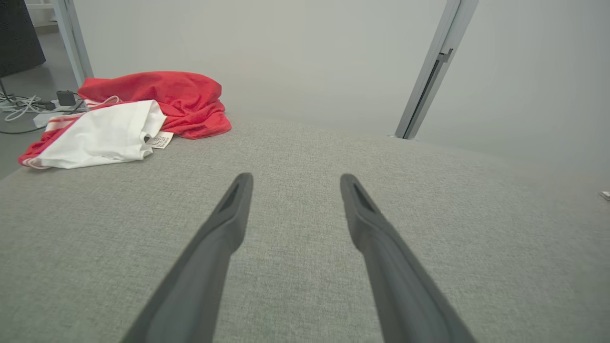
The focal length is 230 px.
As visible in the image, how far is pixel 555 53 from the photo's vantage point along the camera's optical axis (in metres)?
0.556

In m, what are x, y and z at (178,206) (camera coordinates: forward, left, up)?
(0.221, 0.120, -0.040)

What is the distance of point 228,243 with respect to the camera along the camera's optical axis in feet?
0.249

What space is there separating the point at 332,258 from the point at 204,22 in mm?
683

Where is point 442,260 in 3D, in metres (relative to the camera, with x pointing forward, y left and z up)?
(0.204, -0.124, -0.086)

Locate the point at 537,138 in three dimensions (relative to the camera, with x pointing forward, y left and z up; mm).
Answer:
(684, -720, 81)

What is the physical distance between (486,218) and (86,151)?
0.466m

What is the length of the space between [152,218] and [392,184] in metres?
0.258

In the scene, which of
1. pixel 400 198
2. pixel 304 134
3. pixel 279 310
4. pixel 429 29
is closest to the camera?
pixel 279 310

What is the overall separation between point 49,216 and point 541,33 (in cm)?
96.2

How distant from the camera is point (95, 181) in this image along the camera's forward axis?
0.780 feet

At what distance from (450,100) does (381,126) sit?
0.665 ft

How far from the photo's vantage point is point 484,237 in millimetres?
231

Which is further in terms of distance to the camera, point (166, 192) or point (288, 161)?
point (288, 161)

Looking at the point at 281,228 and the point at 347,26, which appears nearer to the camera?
the point at 281,228

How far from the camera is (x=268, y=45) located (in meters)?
0.627

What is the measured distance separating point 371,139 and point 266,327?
32.8 centimetres

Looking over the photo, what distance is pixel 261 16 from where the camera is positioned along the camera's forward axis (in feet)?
1.937

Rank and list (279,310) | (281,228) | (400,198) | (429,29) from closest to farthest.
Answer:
(279,310) → (281,228) → (400,198) → (429,29)

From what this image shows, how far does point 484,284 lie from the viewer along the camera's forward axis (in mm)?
190

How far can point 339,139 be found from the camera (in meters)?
0.382

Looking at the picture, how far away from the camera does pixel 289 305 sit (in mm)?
162
